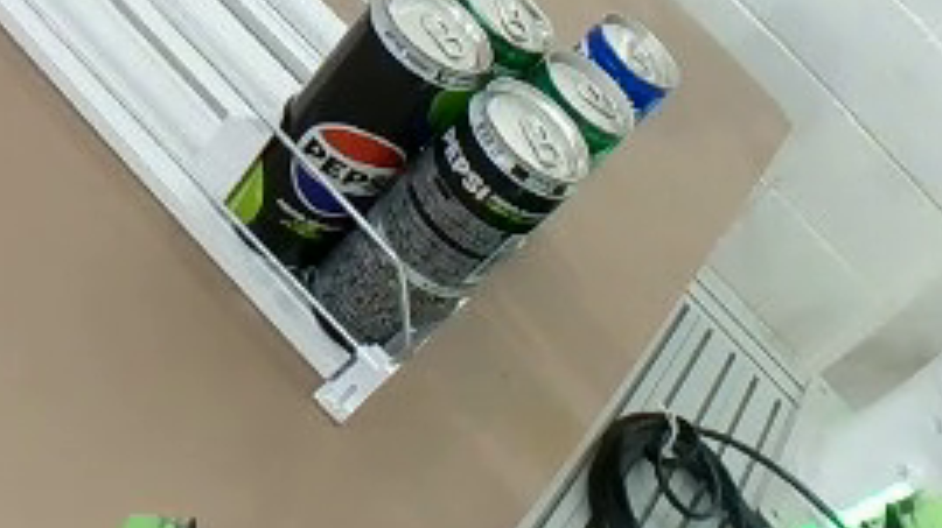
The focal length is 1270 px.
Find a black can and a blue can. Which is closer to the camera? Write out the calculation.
Black can: pixel (404, 71), depth ~ 49.7 cm
Blue can: pixel (621, 47), depth ~ 62.0 cm
Compare the depths: 49.7 < 62.0
Answer: black can
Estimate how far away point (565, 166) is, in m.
0.50
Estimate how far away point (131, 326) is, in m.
0.51
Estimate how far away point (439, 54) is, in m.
0.50
